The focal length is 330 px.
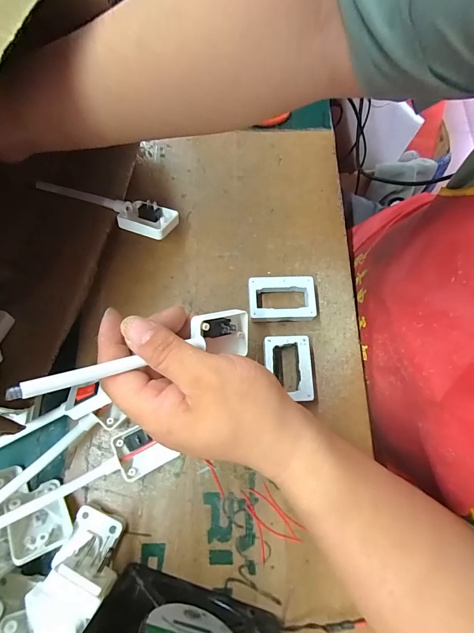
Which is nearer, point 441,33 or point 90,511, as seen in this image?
point 441,33

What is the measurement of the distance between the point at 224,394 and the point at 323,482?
0.082 m

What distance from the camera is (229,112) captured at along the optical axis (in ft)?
0.783

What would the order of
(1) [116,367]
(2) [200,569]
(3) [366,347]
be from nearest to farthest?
1. (1) [116,367]
2. (2) [200,569]
3. (3) [366,347]

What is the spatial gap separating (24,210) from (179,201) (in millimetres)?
168

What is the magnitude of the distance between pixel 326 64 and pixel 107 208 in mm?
219

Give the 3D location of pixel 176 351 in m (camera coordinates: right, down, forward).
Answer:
(-0.034, 0.020, 0.186)

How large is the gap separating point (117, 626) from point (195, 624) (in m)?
0.055

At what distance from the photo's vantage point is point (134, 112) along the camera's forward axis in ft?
0.760

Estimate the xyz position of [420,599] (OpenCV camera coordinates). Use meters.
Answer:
(0.106, 0.163, 0.190)

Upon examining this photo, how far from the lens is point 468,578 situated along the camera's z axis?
0.672 feet

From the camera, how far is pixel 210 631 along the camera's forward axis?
207mm

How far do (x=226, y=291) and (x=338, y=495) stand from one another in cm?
19.5

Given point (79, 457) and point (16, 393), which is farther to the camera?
point (79, 457)

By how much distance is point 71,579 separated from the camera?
0.204m

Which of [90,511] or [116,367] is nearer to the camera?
[116,367]

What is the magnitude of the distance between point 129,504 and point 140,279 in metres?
0.196

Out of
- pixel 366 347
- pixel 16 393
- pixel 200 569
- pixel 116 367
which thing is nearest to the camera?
pixel 16 393

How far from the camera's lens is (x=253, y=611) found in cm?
24.6

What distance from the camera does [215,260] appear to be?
33.0 cm

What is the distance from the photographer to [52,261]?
1.136ft

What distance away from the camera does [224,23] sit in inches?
7.49

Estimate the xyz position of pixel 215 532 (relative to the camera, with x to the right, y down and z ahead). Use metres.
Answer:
(-0.018, 0.173, 0.265)
